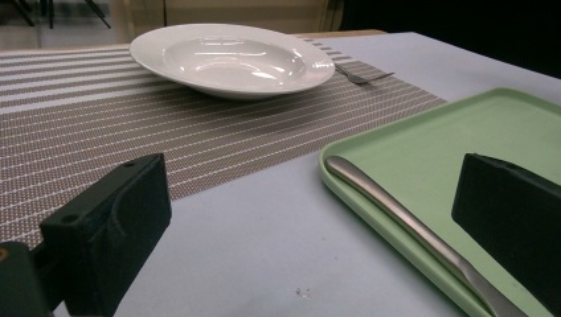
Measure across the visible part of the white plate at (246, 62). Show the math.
Real size ≈ 19.7 cm
Opposite edges: (129, 51), (332, 71)
Apparent size = √((332 - 129)² + (71 - 51)²) = 204 px
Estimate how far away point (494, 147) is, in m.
0.279
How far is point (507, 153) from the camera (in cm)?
27.2
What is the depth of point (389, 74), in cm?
42.0
